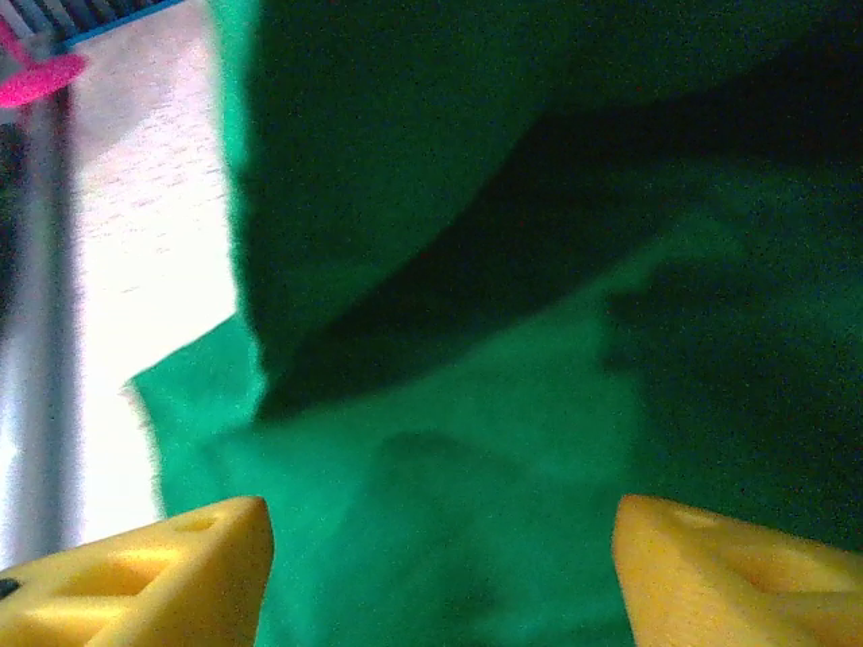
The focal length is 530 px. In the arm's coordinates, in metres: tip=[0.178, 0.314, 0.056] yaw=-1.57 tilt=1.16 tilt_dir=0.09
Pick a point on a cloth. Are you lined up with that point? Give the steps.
Cloth: at (583, 309)
Going straight down, the gripper lands at: (475, 587)
Error right in the picture ≈ 0.039 m
Error up in the picture ≈ 0.080 m
Picture right, in the arm's axes = (cos(yaw), sin(yaw)) = (cos(-1.57), sin(-1.57)) = (0.001, -1.000)
Picture up, in the arm's axes = (-sin(yaw), cos(yaw)) = (1.000, 0.001)
Move = error right × picture right + error up × picture up = 0.039 × (0.001, -1.000) + 0.080 × (1.000, 0.001) = (0.080, -0.039) m
Goal = tip + move = (0.178, 0.314) + (0.080, -0.039) = (0.258, 0.275) m
Distance to move = √(0.080² + (-0.039)²) = 0.089 m
Lined up (within 0.02 m)? 0.089 ≥ 0.02, so no
